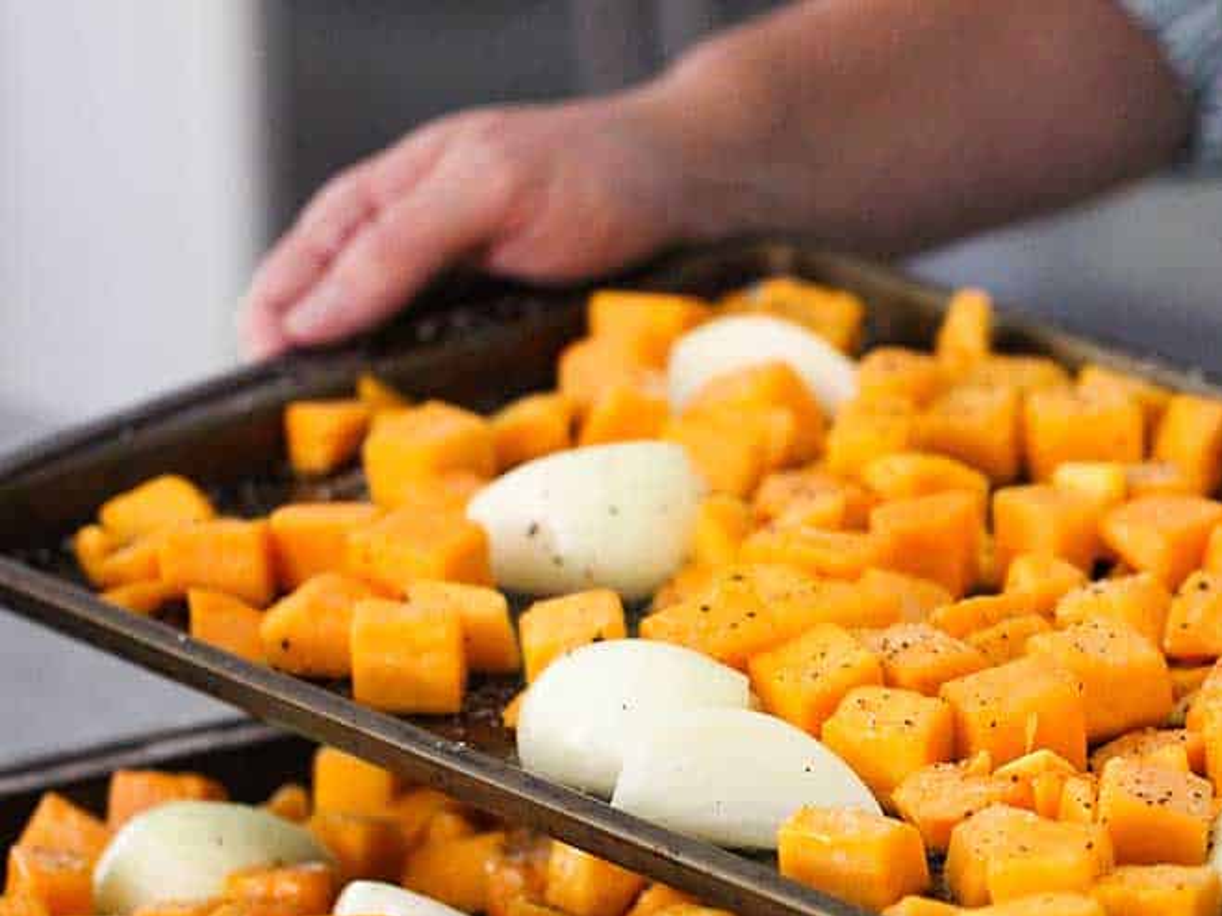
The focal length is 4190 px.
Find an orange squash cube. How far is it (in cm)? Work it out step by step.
Pixel: (853, 855)
Edge pixels: (779, 839), (926, 872)
Size in pixels = √((926 − 779)² + (872 − 839)²) = 151 px
Physical size ≈ 3.9 cm
Distance from the camera = focal length × physical size / size in pixels = 4190 × 3.9 / 151 = 108.2 cm
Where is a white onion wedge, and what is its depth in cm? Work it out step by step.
Pixel: (733, 776)
Edge pixels: (618, 774), (868, 788)
Size in pixels = √((868 − 618)² + (788 − 774)²) = 250 px
Physical size ≈ 6.8 cm
Distance from the camera = focal length × physical size / size in pixels = 4190 × 6.8 / 250 = 114.0 cm
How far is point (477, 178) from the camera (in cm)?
152.5
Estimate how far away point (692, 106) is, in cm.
160.1
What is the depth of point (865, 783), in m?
1.16
